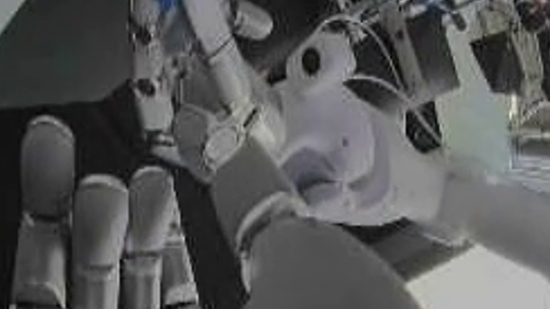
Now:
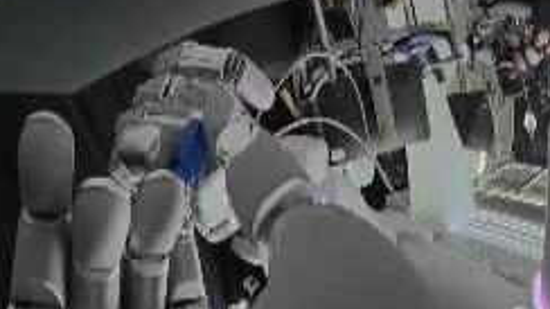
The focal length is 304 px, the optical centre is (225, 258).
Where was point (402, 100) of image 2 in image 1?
[426, 51]
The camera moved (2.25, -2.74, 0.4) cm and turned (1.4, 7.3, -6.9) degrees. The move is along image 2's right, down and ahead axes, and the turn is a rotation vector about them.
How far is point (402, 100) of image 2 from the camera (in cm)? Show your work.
Match in image 1: (426, 51)
Lens distortion: too large to triangulate
Estimated depth ≈ 94.6 cm
